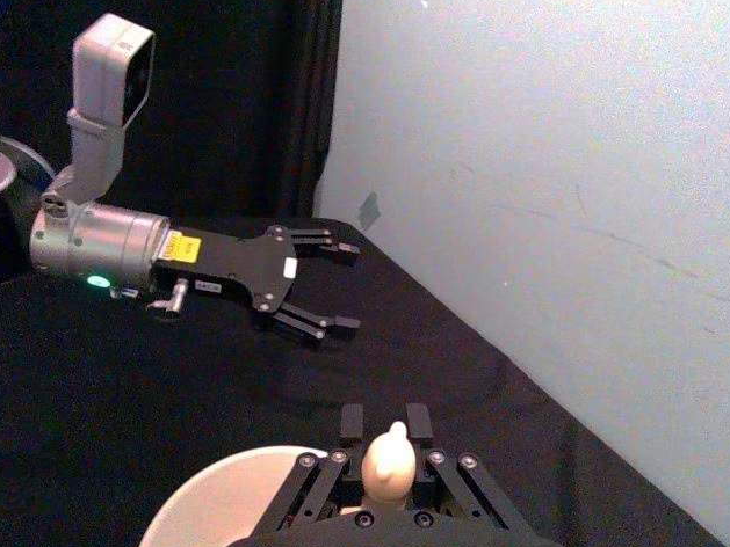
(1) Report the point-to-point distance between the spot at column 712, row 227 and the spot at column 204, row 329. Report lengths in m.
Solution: 0.463m
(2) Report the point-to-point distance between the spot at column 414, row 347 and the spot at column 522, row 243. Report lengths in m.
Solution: 0.168m
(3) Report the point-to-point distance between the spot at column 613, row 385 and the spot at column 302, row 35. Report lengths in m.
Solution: 0.769m
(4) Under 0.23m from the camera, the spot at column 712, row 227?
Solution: no
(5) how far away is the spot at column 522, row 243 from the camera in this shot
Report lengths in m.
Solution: 0.511m
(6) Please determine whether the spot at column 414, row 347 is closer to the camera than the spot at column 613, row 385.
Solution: no
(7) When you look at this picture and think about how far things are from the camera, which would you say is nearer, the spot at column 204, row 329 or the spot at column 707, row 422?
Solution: the spot at column 707, row 422
